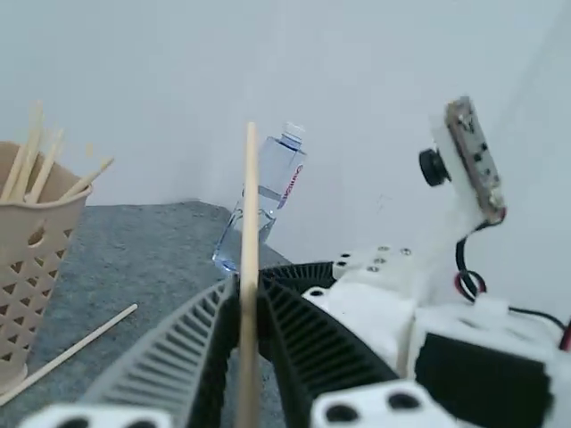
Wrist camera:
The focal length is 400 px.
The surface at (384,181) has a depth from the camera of 74.6 centimetres.
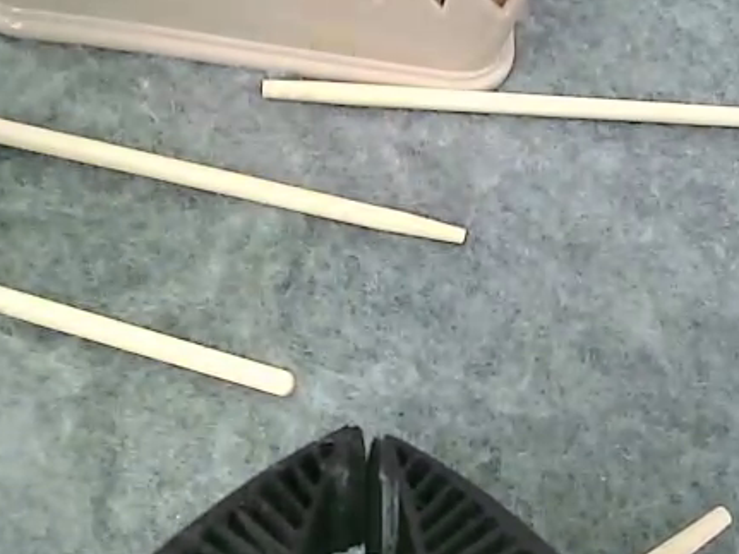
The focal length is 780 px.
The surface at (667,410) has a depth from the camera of 17.5 centimetres.
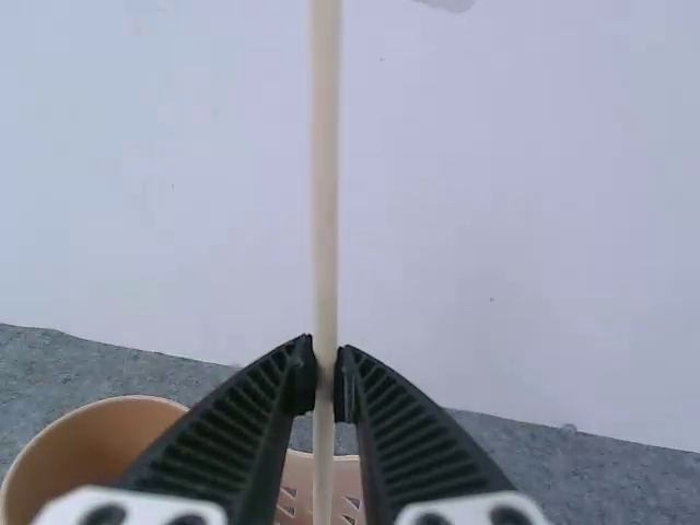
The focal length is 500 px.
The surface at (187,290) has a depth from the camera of 43.8 centimetres.
